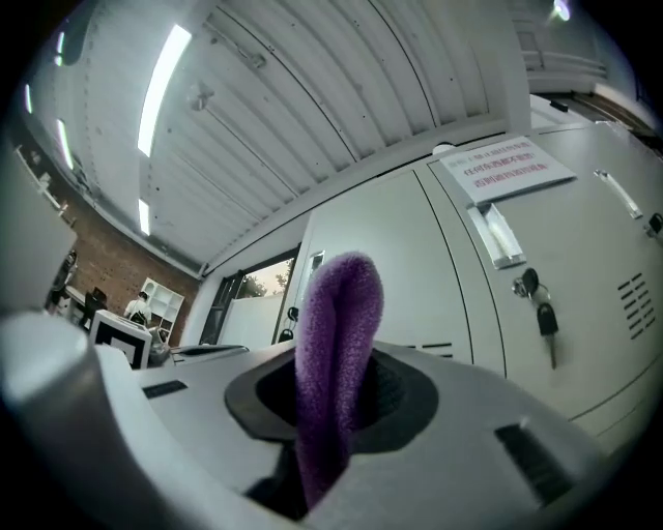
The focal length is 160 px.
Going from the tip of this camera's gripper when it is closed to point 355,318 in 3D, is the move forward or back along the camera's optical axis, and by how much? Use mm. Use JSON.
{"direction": "back", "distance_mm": 36}

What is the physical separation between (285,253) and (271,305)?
0.708 m

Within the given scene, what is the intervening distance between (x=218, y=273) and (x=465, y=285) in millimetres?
4150

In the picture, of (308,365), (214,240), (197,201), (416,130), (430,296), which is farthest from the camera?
(214,240)

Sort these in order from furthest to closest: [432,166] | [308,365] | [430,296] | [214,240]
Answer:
[214,240] > [432,166] > [430,296] > [308,365]

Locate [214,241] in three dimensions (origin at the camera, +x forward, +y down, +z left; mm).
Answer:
(2563, -347, 2241)

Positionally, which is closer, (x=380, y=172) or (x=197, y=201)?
(x=380, y=172)

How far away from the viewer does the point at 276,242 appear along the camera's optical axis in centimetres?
196.0

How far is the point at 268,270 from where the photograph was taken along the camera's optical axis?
7.231ft

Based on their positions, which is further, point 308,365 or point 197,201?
point 197,201

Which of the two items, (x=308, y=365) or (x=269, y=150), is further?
(x=269, y=150)

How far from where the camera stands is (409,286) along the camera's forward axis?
7.08 inches

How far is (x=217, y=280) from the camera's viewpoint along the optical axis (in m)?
3.130

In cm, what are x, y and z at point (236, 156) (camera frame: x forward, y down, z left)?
(124.0, -102.0, 94.9)

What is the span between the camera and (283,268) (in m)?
1.977

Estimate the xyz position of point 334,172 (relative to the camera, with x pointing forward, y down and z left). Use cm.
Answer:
(134.8, -81.6, -1.2)

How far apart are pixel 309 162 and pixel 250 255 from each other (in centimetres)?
169.9

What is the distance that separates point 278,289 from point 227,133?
1.731m

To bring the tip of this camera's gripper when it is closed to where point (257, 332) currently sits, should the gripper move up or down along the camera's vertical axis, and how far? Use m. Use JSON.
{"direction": "down", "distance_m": 0.790}

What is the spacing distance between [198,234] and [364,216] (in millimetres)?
3386

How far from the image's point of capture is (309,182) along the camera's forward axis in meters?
1.478

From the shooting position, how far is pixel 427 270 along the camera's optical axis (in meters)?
0.176

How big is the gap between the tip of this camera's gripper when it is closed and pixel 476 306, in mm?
154

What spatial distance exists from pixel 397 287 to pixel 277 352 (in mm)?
160

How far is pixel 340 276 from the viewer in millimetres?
71

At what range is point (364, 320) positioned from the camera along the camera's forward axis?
2.76 inches

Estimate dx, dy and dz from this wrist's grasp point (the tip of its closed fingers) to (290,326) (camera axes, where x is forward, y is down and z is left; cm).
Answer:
(15.6, 6.6, 6.8)
